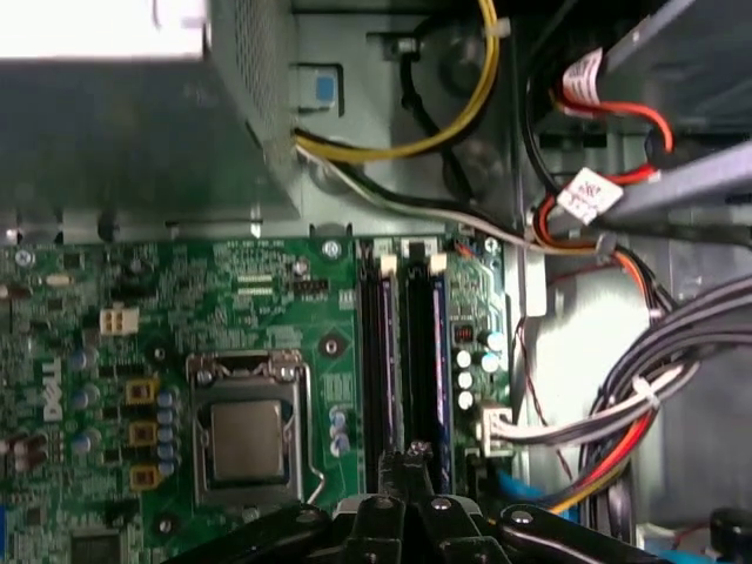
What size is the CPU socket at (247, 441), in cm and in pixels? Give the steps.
Physical size ~ 6.6 cm
Endpoints: (247, 351), (247, 504)
Size in the image = 504 - 351 = 153 px
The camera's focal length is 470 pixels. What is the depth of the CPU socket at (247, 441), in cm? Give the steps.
Distance = focal length * physical size / size in the image = 470 * 6.6 / 153 = 20.3 cm
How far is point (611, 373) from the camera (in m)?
0.176
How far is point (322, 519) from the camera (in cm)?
9.7
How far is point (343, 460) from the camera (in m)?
0.208
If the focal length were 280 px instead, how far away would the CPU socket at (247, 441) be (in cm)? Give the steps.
Distance = focal length * physical size / size in the image = 280 * 6.6 / 153 = 12.1 cm
